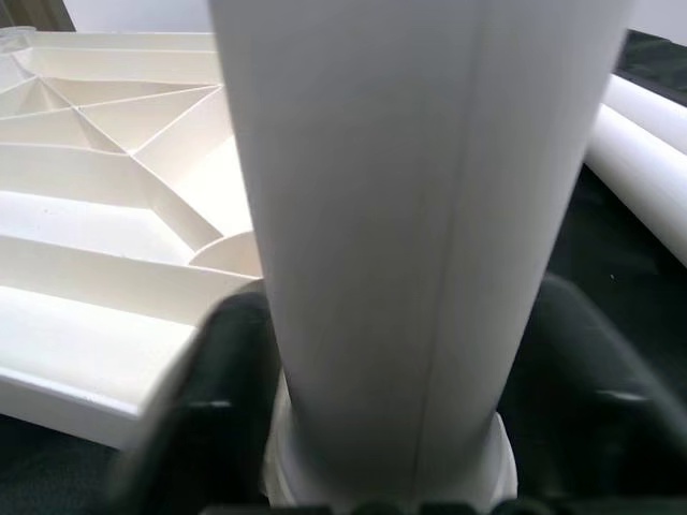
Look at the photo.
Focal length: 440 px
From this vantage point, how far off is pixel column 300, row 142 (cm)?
5
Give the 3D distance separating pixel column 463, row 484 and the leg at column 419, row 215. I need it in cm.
4
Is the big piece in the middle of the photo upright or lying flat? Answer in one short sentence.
It is upright.
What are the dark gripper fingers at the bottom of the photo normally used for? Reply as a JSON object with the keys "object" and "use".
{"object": "gripper fingers", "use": "grasping and holding objects"}
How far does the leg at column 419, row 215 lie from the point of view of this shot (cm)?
5
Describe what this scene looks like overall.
A large white tubular part stands in the middle of the view, between the dark, blurry fingers of a gripper. To the left is a white panel with raised ribs, and to the right more white tubes rest on a black surface.
